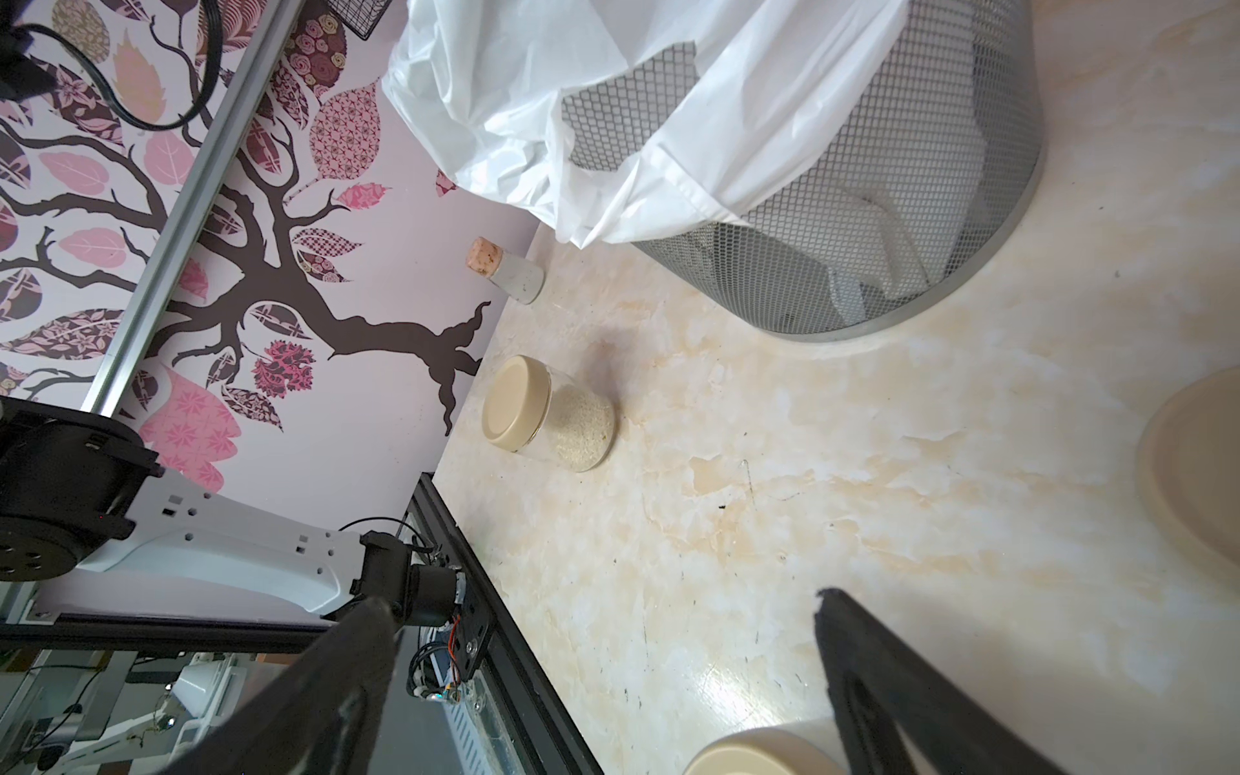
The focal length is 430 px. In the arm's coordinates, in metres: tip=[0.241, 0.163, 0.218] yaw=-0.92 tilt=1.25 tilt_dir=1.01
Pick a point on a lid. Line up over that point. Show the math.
Lid: pixel (514, 407)
Spot straight below the gripper: (919, 675)
Error right in the image ≈ -0.214 m
Error up in the image ≈ 0.188 m
Image right, in the arm's axes = (cos(yaw), sin(yaw)) = (cos(-0.92), sin(-0.92)) = (0.606, -0.796)
Image up, in the arm's axes = (-sin(yaw), cos(yaw)) = (0.796, 0.606)
Move = error right * image right + error up * image up = -0.214 * (0.606, -0.796) + 0.188 * (0.796, 0.606) = (0.020, 0.284) m
New position = tip + move = (0.241, 0.163) + (0.020, 0.284) = (0.261, 0.447) m
Distance to move = sqrt(0.020^2 + 0.284^2) = 0.285 m
Lined up before the move (within 0.02 m)? 0.285 >= 0.02, so no
